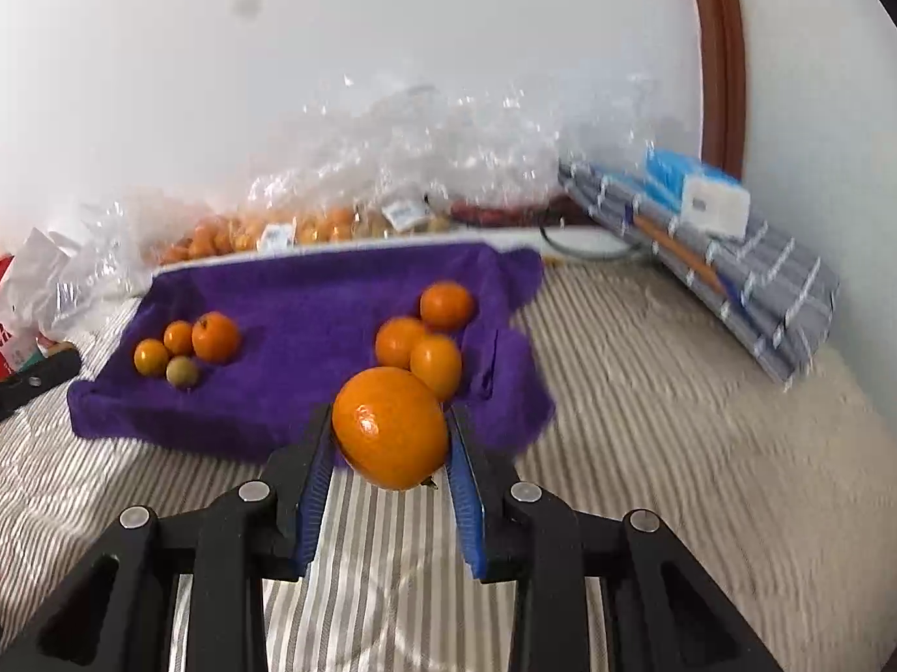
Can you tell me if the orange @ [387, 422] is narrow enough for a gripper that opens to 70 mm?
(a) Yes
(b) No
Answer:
(a)
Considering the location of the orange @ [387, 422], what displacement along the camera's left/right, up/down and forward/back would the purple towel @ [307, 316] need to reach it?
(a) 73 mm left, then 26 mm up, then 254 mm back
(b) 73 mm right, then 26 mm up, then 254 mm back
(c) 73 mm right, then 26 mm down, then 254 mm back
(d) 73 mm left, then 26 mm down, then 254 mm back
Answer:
(c)
